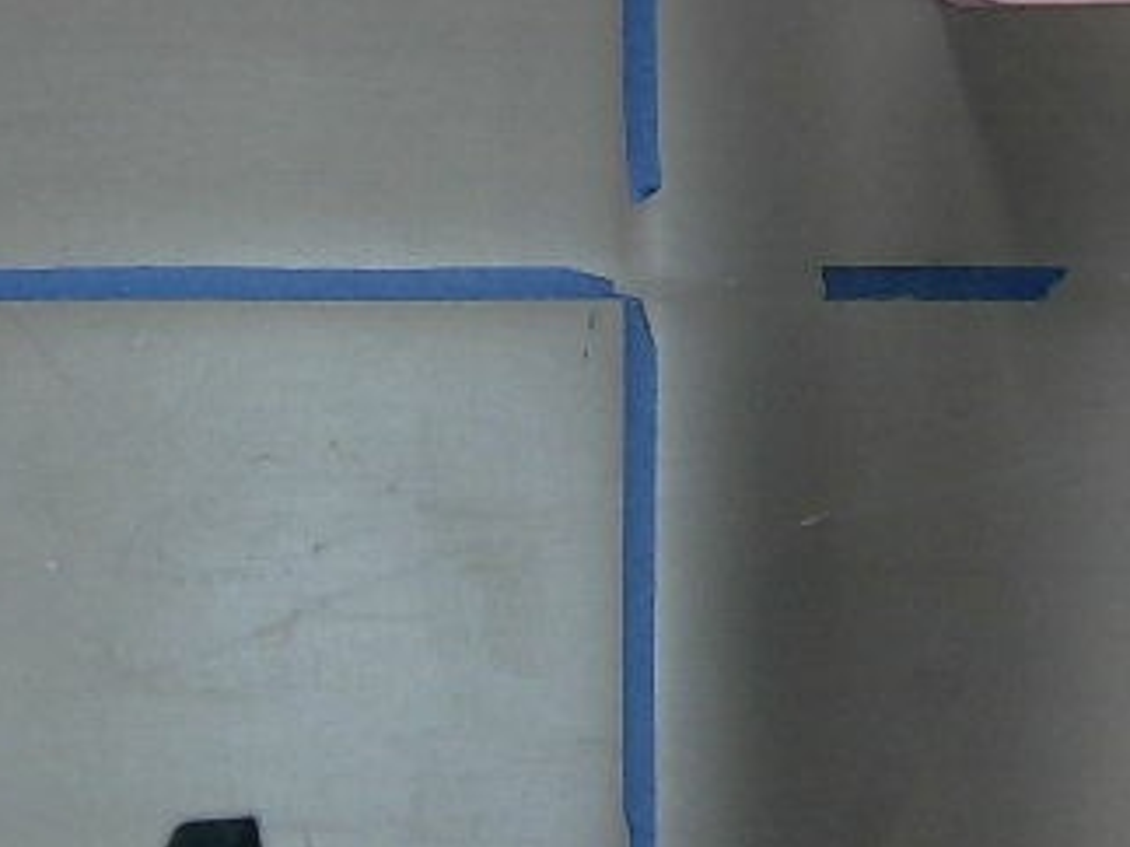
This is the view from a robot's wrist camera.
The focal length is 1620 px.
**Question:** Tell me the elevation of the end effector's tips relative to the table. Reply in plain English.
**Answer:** The tips are 34.2 cm up.

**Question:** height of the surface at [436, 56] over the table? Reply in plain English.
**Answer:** Its height is 0.0 cm.

